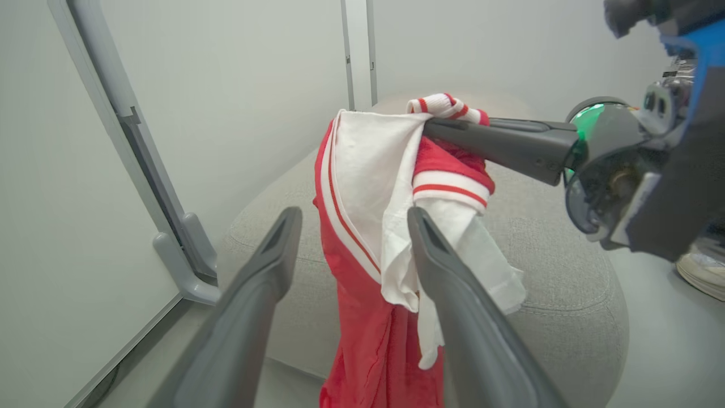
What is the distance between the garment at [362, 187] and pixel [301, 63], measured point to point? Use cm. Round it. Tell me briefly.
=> Pixel [301, 63] lies at a distance from the garment at [362, 187] of about 104 cm.
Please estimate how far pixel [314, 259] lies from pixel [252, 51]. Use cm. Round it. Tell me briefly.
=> In the real scene, pixel [314, 259] and pixel [252, 51] are separated by 73 cm, point to point.
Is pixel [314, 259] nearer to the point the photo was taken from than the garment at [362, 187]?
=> Nope.
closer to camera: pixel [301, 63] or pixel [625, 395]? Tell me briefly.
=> The nearer to the camera, of pixel [301, 63] and pixel [625, 395], is pixel [625, 395].
